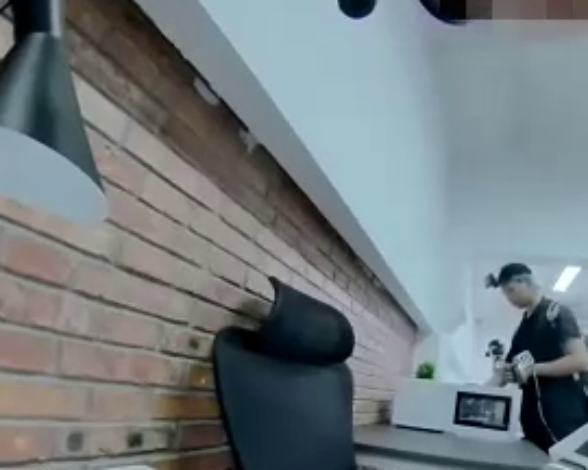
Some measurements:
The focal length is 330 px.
Query: Which has the larger distance to the camera, the spot at <460, 103> or the spot at <131, 468>?
Result: spot at <460, 103>
Query: Which has the larger distance to the camera, the spot at <225, 410> or the spot at <323, 277>?
Result: spot at <323, 277>
Query: Which has the larger distance to the camera, the spot at <316, 270> or the spot at <380, 299>?
Result: spot at <380, 299>
Query: please estimate depth for the spot at <434, 305>
In millimetres, please. No need to be exact. Leave out the unit.
Result: 2171
Query: Can you estimate how far the spot at <434, 305> is from the spot at <225, 410>, in millimetres? No need to be exact. Leave out the unit.
Result: 1972
